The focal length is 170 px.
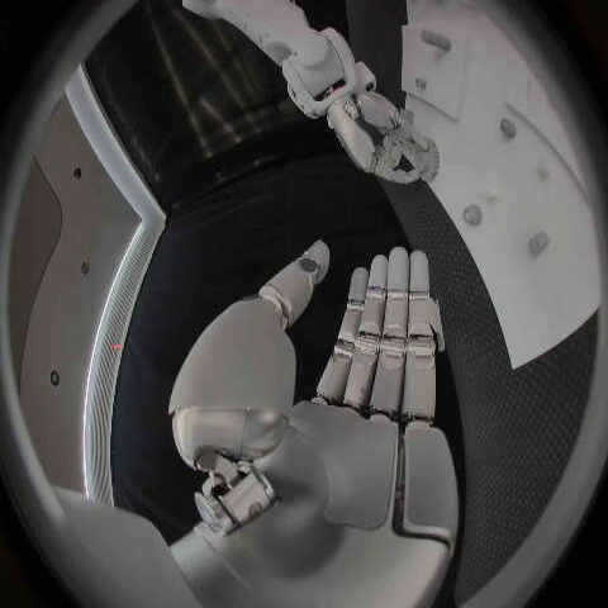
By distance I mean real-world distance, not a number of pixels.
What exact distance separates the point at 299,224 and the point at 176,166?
1.35m

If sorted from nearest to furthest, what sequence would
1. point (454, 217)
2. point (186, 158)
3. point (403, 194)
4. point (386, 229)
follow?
point (454, 217) < point (403, 194) < point (386, 229) < point (186, 158)

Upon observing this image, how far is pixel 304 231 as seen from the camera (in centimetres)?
90.5

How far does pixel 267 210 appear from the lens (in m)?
1.06

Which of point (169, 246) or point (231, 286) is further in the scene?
point (169, 246)

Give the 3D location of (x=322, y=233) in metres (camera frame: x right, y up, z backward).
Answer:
(0.083, 0.294, -0.875)

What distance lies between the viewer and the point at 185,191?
1337 millimetres

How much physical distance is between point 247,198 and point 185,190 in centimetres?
80.8

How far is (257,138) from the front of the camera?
114.7 cm

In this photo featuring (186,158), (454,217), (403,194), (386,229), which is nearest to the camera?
(454,217)

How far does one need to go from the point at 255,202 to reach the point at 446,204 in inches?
47.89

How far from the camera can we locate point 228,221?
111.8 cm

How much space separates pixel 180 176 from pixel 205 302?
123.2cm

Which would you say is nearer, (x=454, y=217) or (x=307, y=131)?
(x=454, y=217)

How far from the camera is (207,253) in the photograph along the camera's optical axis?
1015mm

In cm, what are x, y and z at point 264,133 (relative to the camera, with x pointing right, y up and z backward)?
(-34.9, 111.8, -112.5)

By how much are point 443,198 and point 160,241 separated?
2.05 m

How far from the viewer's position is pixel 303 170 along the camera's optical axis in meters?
1.22

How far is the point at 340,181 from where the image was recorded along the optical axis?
105.7cm

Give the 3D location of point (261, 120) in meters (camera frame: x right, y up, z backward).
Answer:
(-0.358, 1.163, -1.044)

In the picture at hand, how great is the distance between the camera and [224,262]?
93.4 cm

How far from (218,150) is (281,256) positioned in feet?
3.68

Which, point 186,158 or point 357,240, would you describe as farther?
point 186,158
